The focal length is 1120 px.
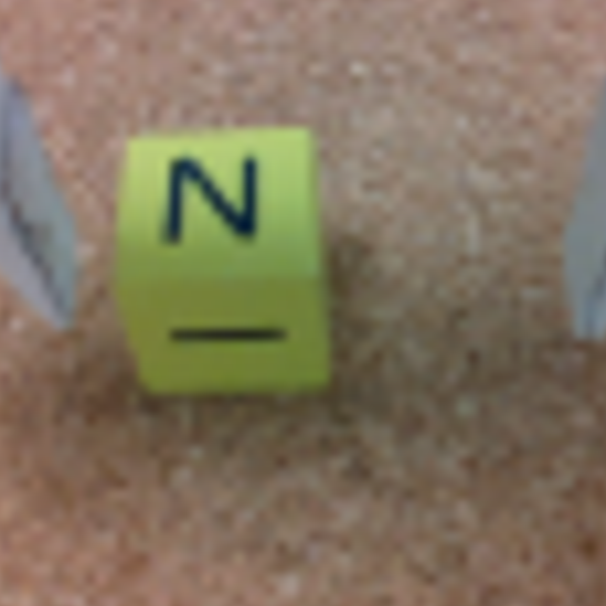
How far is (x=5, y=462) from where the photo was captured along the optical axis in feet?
0.68

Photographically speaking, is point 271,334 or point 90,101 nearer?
point 271,334

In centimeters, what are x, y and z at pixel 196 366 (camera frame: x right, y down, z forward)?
(-1.9, 1.1, 20.3)

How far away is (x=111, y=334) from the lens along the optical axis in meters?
0.22

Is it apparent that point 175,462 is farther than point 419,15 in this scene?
No

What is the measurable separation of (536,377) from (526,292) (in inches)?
0.78

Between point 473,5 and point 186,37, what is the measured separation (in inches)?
2.75

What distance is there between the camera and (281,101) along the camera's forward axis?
254mm

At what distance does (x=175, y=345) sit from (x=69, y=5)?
11.8cm

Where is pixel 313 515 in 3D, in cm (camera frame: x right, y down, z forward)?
(0.2, 3.7, 19.5)

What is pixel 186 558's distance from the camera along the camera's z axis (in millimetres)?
192

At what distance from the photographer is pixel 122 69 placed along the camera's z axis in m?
0.26

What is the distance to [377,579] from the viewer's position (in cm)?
18.7

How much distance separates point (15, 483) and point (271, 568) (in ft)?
0.16

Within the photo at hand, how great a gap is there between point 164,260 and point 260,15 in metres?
0.11

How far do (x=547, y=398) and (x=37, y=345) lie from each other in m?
0.10

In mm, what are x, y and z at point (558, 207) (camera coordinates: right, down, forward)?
(53, -20, 231)

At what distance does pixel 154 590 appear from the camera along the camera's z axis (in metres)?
0.19

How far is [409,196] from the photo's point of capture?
23.6cm

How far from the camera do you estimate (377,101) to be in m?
0.25
